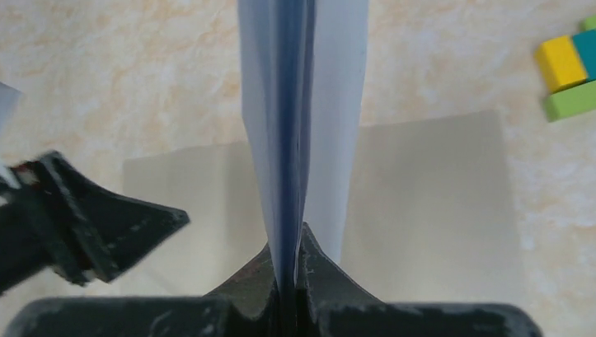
Input: What's the distance to the point at [244, 85] from the camera position? A rough figure will do.
Output: 18 in
Input: Which one is farther, camera-wise: the point at [230, 101] or the point at [431, 294]?
Output: The point at [230, 101]
Input: Find the depth of the point at [560, 139]. A rough figure will do.
Output: 14 in
